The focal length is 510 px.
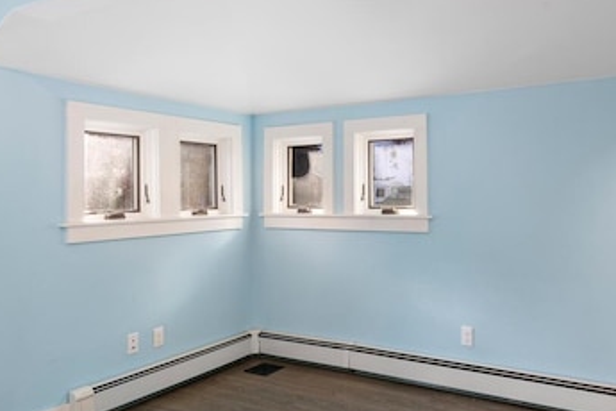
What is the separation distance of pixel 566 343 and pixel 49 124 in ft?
10.8

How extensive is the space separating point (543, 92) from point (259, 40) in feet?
5.72

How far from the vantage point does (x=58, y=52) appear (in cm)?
284

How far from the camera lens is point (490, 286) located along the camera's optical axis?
321 centimetres

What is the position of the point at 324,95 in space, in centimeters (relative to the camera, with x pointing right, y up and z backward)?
(14, 79, -366)

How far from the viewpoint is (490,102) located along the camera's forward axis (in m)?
3.18

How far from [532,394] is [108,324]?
2.68 meters

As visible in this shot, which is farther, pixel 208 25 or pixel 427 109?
pixel 427 109

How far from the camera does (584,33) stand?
7.79ft

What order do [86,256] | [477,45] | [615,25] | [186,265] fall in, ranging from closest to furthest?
[615,25], [477,45], [86,256], [186,265]

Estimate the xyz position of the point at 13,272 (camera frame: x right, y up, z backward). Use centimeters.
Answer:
(-153, -35, -294)

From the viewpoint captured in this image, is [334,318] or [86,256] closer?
[86,256]

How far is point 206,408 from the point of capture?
3.32 m

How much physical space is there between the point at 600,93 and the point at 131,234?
10.0 ft

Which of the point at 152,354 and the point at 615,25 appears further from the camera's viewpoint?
the point at 152,354

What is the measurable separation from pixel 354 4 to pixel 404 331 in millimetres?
2238

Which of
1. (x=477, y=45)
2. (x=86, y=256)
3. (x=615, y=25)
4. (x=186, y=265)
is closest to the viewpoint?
(x=615, y=25)

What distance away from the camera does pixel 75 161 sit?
3188mm

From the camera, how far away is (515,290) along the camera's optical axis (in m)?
3.11

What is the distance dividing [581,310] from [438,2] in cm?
195

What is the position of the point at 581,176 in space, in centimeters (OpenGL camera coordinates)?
(164, 18, -285)

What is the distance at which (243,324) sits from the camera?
4346 mm

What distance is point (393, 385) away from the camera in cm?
354
